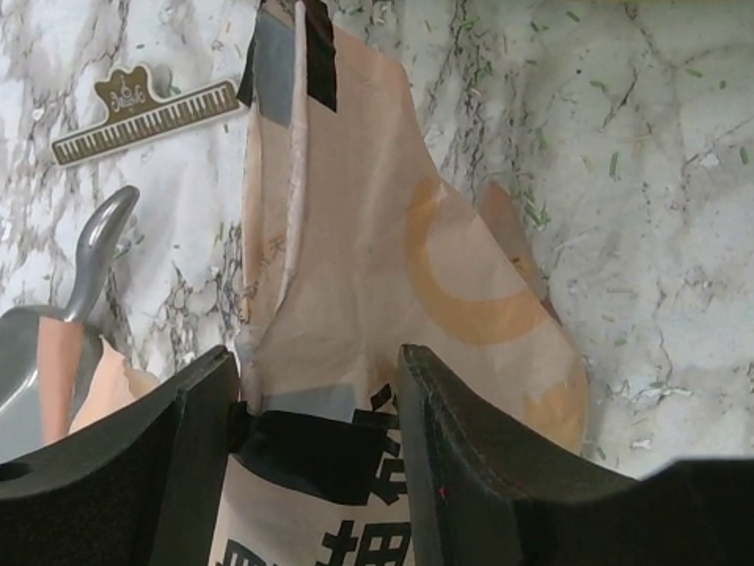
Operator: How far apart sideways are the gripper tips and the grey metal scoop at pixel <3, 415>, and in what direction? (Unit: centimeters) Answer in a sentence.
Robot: The side-to-side move that centers the gripper on the grey metal scoop at pixel <3, 415> is 22.4 centimeters left.
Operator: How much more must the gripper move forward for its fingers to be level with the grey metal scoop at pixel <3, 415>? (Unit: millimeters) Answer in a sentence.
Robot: The fingertips would come level with the grey metal scoop at pixel <3, 415> after a forward move of 117 millimeters.
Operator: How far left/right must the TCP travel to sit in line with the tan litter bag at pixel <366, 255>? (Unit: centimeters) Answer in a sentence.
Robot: Laterally, the tan litter bag at pixel <366, 255> lies away from the gripper tips by 1.2 centimeters right.
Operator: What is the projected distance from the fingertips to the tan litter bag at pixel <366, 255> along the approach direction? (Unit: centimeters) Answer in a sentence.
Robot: Projected onto the approach axis, the distance from the fingertips to the tan litter bag at pixel <366, 255> comes to 2.0 centimeters.
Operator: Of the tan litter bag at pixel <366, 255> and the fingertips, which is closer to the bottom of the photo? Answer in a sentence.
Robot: The fingertips are closer to the bottom edge than the tan litter bag at pixel <366, 255>.
